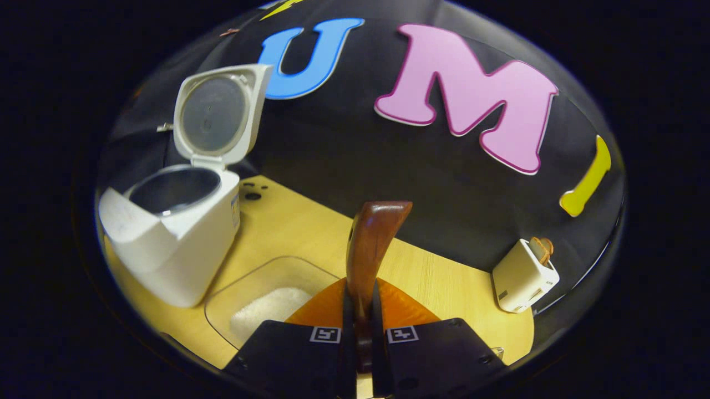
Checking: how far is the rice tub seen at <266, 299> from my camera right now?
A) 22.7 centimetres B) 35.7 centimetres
A
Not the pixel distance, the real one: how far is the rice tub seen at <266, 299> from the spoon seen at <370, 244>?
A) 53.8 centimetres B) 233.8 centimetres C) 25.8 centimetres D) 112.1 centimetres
C
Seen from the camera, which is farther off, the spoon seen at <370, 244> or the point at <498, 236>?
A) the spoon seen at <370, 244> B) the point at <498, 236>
B
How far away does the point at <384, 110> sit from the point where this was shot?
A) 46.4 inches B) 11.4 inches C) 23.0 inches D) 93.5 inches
B
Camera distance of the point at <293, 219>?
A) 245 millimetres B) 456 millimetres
B
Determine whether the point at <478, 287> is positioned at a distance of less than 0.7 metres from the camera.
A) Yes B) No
A
